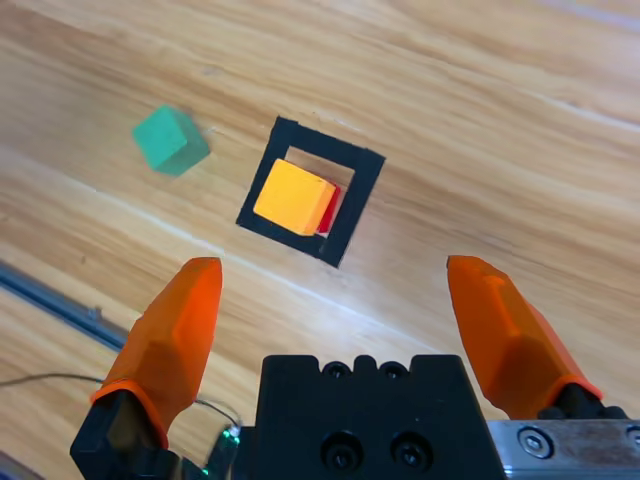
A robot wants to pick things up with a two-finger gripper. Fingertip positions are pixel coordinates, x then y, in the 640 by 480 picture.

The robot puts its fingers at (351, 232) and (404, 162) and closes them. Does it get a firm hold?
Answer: No

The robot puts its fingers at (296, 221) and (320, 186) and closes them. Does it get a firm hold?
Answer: No

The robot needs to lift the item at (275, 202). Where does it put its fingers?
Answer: [[272, 245], [328, 153]]

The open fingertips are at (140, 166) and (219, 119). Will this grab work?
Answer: Yes

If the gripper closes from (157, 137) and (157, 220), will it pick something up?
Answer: No

